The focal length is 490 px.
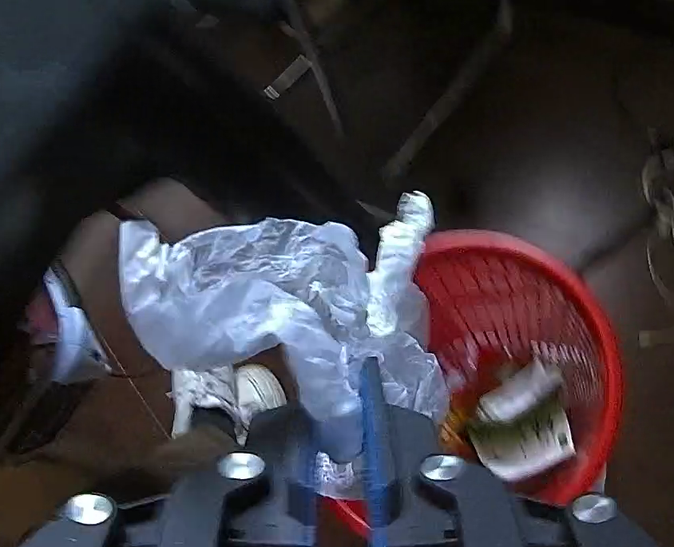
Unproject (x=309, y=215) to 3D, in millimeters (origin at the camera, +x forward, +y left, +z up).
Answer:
(313, 18, 37)

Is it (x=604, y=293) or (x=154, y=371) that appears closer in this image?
(x=604, y=293)

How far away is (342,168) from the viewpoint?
3.104ft

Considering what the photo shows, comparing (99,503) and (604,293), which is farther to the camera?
(604,293)

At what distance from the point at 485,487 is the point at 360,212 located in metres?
0.293

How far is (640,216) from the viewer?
64.7 cm

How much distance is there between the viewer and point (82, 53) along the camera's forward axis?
0.159 metres

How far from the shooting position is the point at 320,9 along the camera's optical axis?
45.90 inches

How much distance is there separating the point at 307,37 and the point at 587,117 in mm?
505

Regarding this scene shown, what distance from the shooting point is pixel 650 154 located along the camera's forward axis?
670 mm

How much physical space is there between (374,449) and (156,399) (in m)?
0.958

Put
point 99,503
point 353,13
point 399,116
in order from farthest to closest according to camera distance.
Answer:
point 353,13 → point 399,116 → point 99,503

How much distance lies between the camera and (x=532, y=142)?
30.96 inches

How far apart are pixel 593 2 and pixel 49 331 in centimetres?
114.5

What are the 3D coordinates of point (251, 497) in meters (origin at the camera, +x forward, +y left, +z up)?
(0.073, 0.014, -0.036)

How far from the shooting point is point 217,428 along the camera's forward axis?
60.0 centimetres

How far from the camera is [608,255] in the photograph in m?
0.652

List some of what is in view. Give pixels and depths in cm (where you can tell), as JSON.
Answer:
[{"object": "red mesh basket", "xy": [560, 297]}, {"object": "crushed paper cup", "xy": [525, 418], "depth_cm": 32.2}]
